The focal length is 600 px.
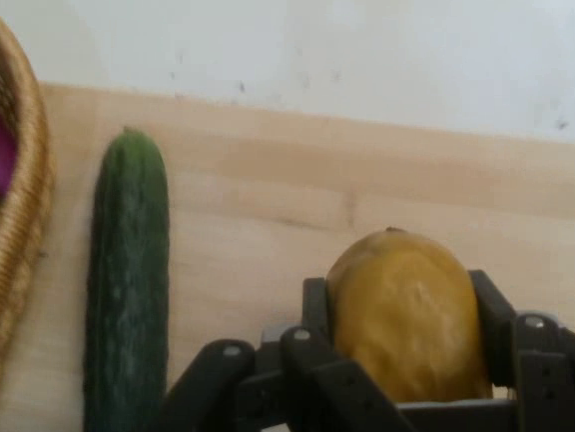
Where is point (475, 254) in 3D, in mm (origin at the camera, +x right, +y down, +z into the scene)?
(95, 19, 308)

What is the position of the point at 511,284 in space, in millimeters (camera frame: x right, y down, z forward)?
(111, 34, 301)

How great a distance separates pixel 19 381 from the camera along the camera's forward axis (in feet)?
0.973

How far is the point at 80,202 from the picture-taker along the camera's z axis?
0.329 metres

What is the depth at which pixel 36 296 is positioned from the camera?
0.311 metres

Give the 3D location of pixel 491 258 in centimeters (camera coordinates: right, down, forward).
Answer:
(10.3, 2.1, 30.6)

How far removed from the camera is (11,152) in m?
0.317

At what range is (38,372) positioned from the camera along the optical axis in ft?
0.977

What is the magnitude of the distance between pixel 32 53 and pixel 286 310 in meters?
0.242

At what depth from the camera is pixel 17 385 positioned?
296mm

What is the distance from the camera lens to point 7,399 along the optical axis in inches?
11.56

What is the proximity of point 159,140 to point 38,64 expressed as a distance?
0.112 metres

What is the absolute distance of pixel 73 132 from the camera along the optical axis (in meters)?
0.346

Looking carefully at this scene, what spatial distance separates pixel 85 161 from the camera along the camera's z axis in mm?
339

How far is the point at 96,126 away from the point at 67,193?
0.144 feet

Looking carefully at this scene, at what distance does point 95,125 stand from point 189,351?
0.143 meters
